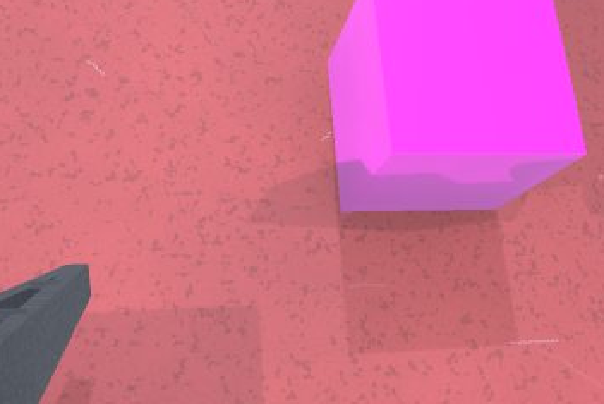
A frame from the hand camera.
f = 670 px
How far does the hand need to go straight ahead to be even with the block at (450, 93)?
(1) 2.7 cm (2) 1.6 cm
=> 2
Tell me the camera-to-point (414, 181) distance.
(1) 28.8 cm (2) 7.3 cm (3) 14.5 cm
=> 3
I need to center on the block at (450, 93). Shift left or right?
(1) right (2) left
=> 1
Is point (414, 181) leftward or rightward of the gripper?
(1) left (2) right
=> 2
